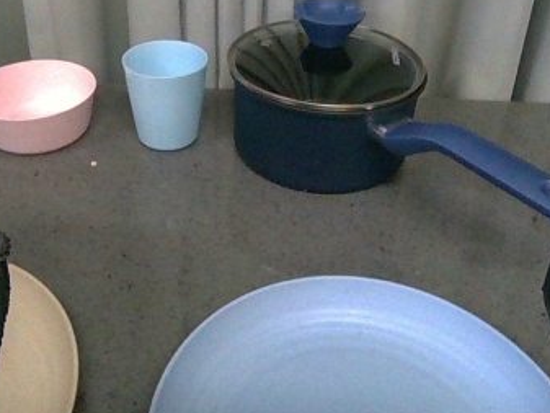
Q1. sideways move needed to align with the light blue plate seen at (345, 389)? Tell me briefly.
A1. 6.6 cm right or so.

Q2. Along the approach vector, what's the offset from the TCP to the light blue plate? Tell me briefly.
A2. About 17.2 cm, forward only.

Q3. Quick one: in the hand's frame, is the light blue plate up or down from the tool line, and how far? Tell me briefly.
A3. You need 25.6 cm down.

